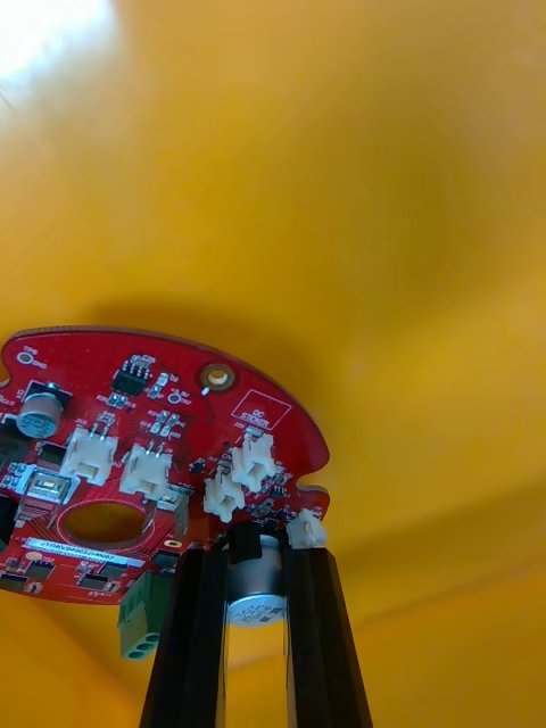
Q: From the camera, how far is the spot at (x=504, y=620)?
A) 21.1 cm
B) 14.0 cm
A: B) 14.0 cm
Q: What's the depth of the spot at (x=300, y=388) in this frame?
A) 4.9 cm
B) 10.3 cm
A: B) 10.3 cm
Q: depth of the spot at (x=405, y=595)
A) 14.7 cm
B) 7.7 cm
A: A) 14.7 cm
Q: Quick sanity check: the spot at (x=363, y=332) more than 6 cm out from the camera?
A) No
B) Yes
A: B) Yes
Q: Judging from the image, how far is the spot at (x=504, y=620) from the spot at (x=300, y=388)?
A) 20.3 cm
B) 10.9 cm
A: B) 10.9 cm
